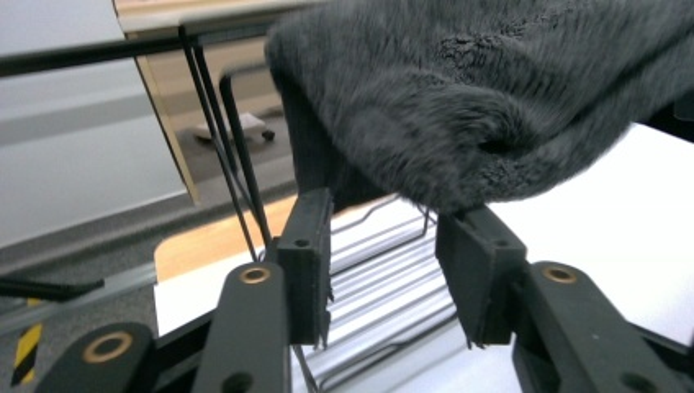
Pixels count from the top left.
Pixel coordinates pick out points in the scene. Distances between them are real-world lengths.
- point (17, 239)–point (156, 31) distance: 864 millimetres.
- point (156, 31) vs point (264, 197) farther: Point (264, 197).
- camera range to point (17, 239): 1210 millimetres.
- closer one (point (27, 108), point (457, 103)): Point (457, 103).
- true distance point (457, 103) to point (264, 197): 1460 millimetres.
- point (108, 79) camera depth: 1098 millimetres.
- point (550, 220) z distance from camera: 439 millimetres.
